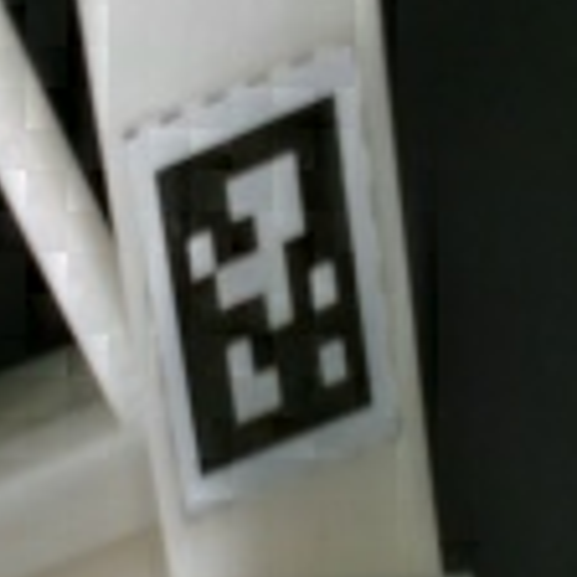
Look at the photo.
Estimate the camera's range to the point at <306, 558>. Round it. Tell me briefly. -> The camera sees the point at <306, 558> at a depth of 9 centimeters.
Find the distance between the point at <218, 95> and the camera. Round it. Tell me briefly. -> Looking through the camera, the point at <218, 95> is about 9 centimeters away.
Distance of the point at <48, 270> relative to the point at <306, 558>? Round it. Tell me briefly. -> The estimated distance from the point at <48, 270> to the point at <306, 558> is 4 centimeters.
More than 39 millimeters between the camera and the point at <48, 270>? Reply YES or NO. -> YES
